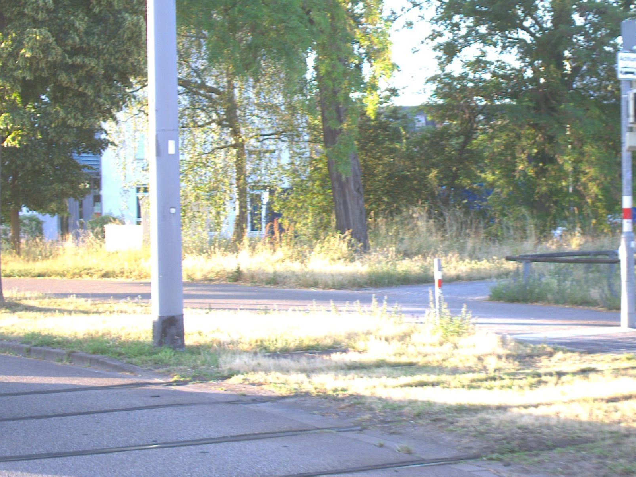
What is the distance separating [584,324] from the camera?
17404 mm

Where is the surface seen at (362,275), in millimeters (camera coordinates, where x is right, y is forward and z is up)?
(813, 25030, -669)

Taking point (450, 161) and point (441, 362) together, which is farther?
point (450, 161)

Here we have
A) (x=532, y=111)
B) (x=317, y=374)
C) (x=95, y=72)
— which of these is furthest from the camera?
(x=532, y=111)

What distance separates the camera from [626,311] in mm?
19397

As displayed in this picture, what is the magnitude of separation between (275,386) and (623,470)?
462 cm

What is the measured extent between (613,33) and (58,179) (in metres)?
13.8

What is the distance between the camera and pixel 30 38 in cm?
1845

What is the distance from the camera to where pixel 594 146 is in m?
32.8

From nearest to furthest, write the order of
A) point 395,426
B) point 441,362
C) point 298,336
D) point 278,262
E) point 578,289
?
point 395,426
point 441,362
point 298,336
point 578,289
point 278,262

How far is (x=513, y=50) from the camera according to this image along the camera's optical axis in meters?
32.8

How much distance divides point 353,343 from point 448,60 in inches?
814

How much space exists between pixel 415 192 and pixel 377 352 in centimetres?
2337

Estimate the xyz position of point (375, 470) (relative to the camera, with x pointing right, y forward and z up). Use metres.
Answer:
(0.34, 8.23, -1.40)

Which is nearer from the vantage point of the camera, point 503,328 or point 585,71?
point 503,328

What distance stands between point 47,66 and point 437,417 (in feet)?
33.4

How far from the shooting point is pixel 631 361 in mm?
13994

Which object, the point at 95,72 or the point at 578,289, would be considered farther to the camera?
the point at 578,289

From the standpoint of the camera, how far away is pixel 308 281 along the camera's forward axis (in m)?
25.4

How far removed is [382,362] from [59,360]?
11.8 ft

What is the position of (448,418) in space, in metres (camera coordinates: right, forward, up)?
(0.97, 10.15, -1.33)

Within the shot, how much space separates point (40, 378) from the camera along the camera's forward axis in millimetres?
12929

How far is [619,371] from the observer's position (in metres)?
12.9
